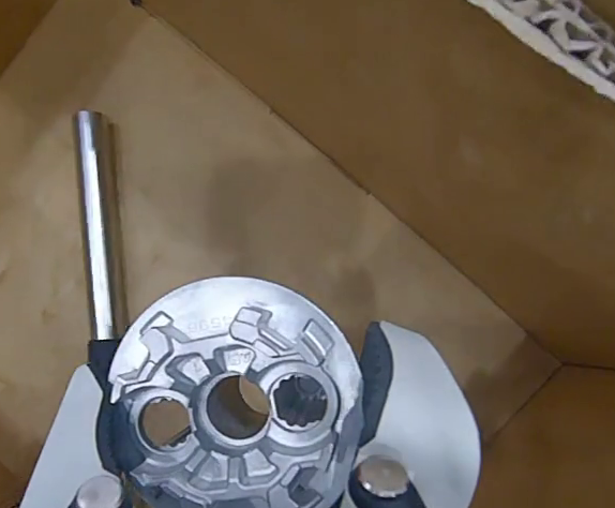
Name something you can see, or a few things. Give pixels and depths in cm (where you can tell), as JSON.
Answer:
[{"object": "round metal disc", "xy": [234, 430]}, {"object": "steel rod", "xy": [98, 226], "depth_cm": 23.7}]

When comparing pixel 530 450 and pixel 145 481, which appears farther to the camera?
pixel 530 450

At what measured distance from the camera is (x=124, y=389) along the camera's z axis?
0.104m

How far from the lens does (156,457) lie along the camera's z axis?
0.332ft

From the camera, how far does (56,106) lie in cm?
25.2

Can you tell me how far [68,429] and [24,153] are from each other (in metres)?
0.198

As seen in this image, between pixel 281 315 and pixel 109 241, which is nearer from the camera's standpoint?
pixel 281 315

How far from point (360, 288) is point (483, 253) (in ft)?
0.196

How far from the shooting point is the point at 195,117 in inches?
9.81

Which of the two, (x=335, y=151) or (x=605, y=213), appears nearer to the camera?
(x=605, y=213)

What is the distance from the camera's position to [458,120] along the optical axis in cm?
14.0

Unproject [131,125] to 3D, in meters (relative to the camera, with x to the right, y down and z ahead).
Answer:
(-0.084, -0.057, 0.250)

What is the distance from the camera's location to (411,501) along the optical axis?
0.078 meters

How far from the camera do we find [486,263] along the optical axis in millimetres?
208

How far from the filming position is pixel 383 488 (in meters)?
0.078

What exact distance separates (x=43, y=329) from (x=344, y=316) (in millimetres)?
146

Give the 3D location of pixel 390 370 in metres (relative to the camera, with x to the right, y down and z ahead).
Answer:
(0.016, 0.024, 0.101)
